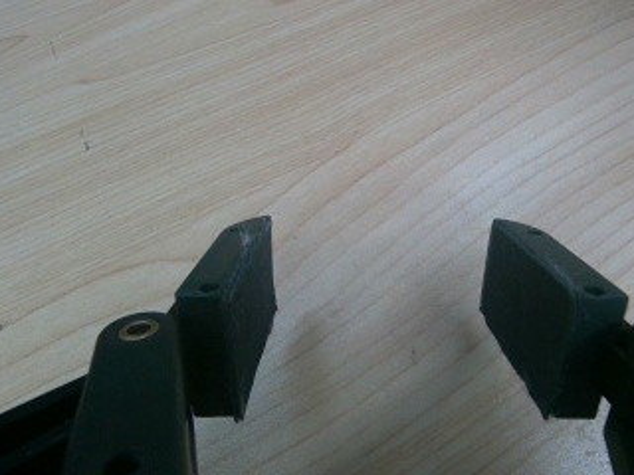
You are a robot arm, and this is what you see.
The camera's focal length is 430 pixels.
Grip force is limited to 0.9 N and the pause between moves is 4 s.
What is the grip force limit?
0.9 N
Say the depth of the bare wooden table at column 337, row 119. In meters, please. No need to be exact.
approx. 0.16 meters
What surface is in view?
Light wood-grain surface
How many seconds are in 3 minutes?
180 seconds
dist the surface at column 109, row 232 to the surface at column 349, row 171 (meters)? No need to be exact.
approx. 0.08 meters
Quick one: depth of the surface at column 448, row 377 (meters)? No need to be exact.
approx. 0.11 meters
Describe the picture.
Two dark gripper fingers are held apart above an empty, pale wood-grain surface.
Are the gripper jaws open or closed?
Open
